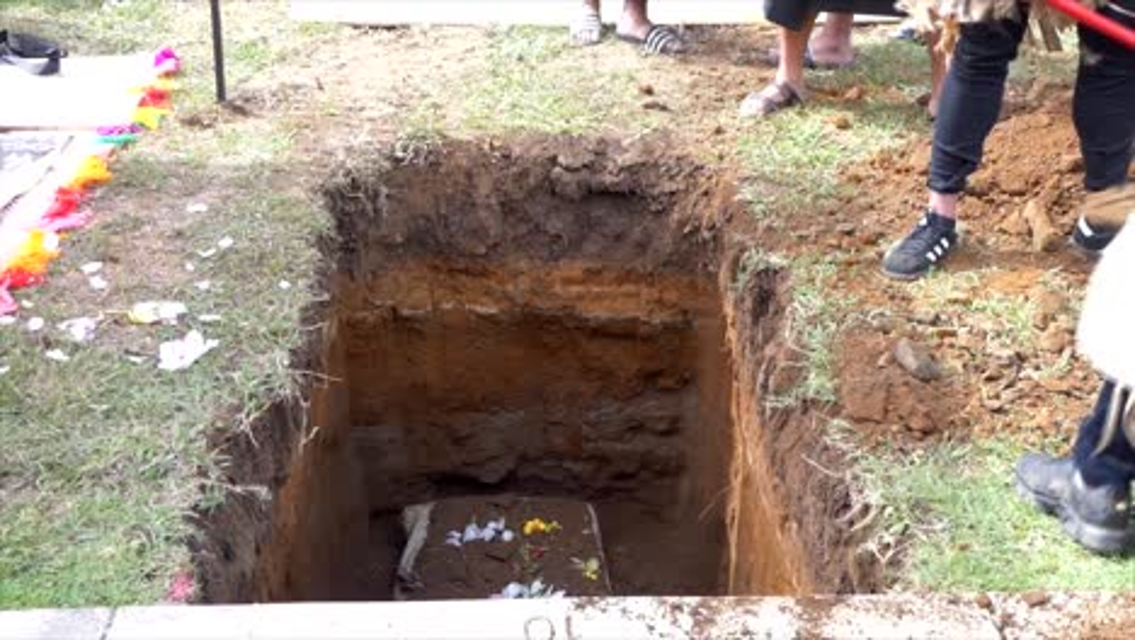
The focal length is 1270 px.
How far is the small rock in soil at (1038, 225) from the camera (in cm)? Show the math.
Opposite edges: (1032, 198), (1045, 250)
Physical size: about 17.5 cm
Apparent size = sqrt((1045 - 1032)^2 + (250 - 198)^2) = 54 px
Distance from the camera = focal length * physical size / apparent size = 1270 * 17.5 / 54 = 411.6 cm
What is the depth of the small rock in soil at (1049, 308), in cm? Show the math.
Opposite edges: (1044, 289), (1044, 328)
Physical size: about 11.7 cm
Apparent size = 328 - 289 = 39 px
Distance from the camera = focal length * physical size / apparent size = 1270 * 11.7 / 39 = 381.0 cm
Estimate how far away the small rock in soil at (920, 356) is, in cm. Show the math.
Opposite edges: (897, 341), (937, 379)
Physical size: about 15.2 cm
Apparent size = sqrt((937 - 897)^2 + (379 - 341)^2) = 55 px
Distance from the camera = focal length * physical size / apparent size = 1270 * 15.2 / 55 = 351.0 cm
